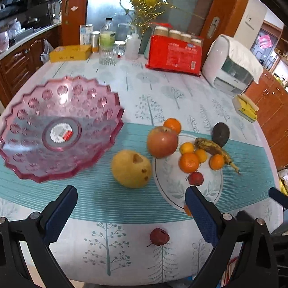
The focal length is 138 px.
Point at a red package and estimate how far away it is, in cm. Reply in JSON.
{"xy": [173, 56], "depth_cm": 45.7}
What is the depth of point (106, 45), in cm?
47.8
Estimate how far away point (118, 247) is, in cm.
19.4
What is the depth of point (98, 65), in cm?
46.8
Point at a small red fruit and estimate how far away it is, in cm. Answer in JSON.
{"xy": [195, 178], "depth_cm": 25.9}
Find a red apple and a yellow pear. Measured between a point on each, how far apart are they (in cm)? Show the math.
Red apple: pixel (162, 141), depth ≈ 25.9 cm
Yellow pear: pixel (131, 168), depth ≈ 21.3 cm
Gap across the image ≈ 7.5 cm
Depth gap = 25.9 - 21.3 = 4.6 cm
Straight-line distance = √(gap across the image² + depth gap²) = √(7.5² + 4.6²) = 8.8 cm
